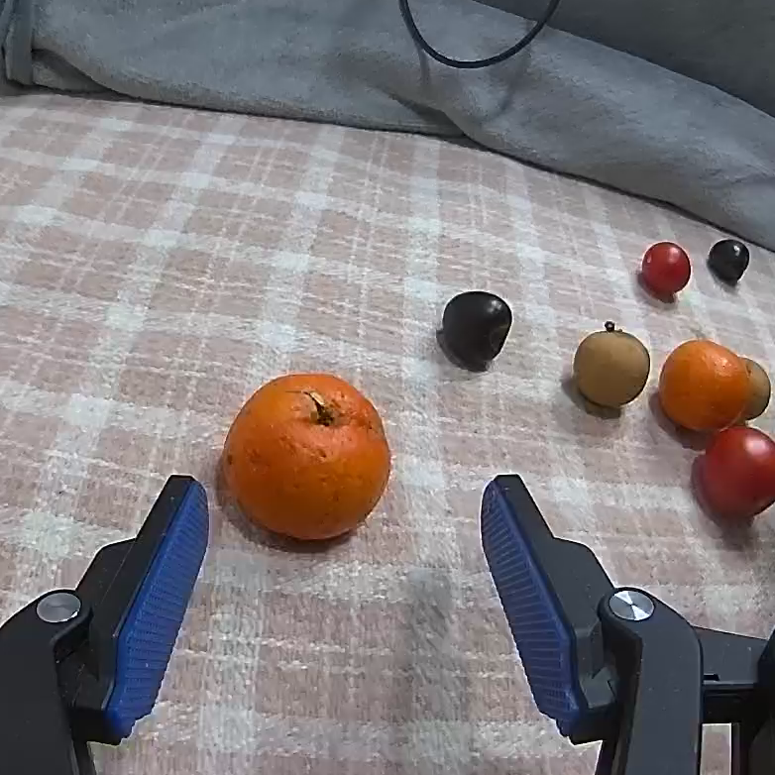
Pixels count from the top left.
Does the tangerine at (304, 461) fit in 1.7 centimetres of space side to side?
no
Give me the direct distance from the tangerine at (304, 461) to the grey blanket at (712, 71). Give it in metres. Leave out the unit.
0.369
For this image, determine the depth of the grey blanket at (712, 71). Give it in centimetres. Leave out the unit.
31.8
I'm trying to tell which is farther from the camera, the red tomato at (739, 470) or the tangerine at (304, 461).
red tomato
